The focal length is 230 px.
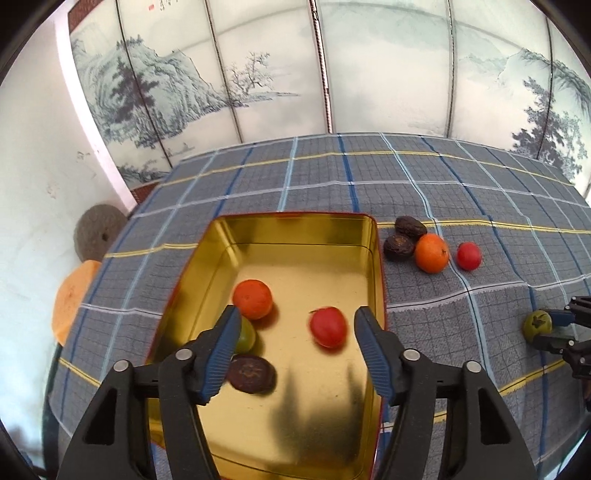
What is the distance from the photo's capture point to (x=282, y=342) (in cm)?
19.1

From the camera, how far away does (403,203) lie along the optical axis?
0.946ft

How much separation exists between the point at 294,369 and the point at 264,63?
0.985m

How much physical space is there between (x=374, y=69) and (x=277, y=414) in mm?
918

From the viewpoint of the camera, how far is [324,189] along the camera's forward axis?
1.102 ft

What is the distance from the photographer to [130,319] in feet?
0.728

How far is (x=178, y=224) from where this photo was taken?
337mm

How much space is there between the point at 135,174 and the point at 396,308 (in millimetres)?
1679

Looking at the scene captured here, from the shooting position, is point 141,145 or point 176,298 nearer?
point 176,298

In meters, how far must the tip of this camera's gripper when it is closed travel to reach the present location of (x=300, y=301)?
0.087

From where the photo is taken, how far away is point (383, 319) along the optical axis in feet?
0.470

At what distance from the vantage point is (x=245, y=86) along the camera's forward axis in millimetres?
789

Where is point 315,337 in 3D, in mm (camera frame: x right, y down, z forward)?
(15, 71, 175)

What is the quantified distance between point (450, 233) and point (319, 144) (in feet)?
1.099

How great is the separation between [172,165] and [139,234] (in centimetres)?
106.2

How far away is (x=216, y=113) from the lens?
0.926 metres

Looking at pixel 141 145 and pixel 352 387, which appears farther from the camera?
pixel 141 145

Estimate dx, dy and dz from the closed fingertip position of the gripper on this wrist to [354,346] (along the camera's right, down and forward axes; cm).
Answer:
(5.0, 4.8, 4.8)

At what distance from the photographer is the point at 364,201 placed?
11.87 inches

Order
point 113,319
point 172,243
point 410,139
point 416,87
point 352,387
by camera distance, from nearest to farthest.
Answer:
1. point 352,387
2. point 113,319
3. point 172,243
4. point 410,139
5. point 416,87

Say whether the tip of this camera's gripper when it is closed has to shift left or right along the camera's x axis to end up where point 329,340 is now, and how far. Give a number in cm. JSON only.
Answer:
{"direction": "right", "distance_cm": 2.6}

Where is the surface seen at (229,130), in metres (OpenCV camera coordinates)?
(-0.340, -0.605, 0.999)

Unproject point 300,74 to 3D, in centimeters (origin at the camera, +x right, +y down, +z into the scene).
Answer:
(1.5, -65.2, 65.8)

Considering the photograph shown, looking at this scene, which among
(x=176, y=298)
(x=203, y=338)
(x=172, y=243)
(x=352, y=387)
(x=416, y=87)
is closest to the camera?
(x=203, y=338)

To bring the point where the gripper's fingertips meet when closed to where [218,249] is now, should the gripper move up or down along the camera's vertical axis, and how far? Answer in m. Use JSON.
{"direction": "up", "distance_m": 0.035}

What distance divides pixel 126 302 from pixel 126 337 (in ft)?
0.184

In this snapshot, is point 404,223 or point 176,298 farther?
point 404,223
